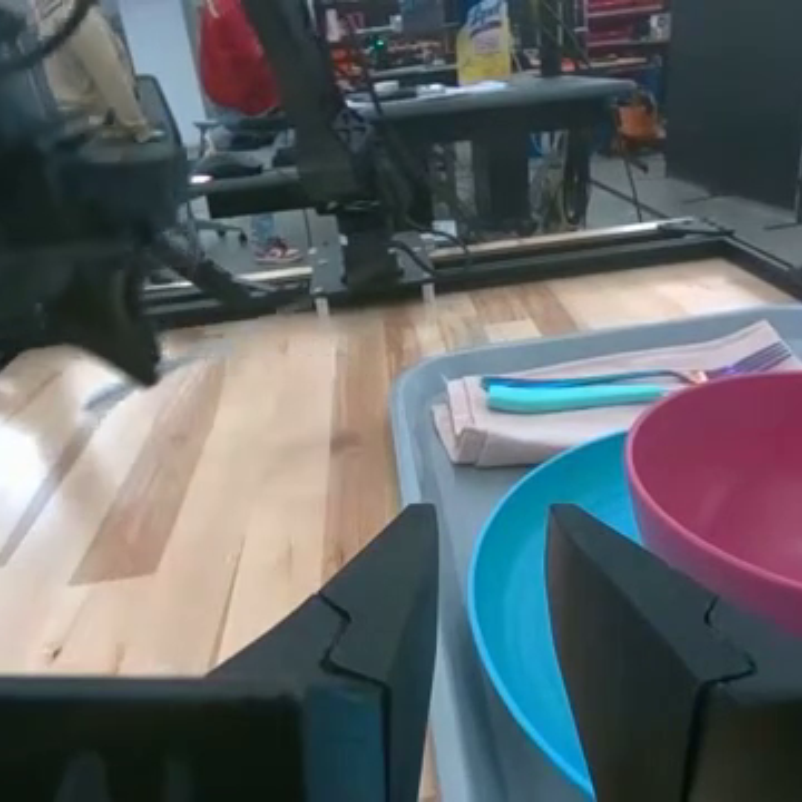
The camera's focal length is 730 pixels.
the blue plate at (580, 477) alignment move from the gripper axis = right by 6.8 centimeters, down by 10.4 centimeters
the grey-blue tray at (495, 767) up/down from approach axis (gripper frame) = down by 14.4 centimeters
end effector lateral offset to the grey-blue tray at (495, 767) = right by 1.5 centimeters
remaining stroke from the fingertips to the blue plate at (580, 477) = 22.9 centimeters
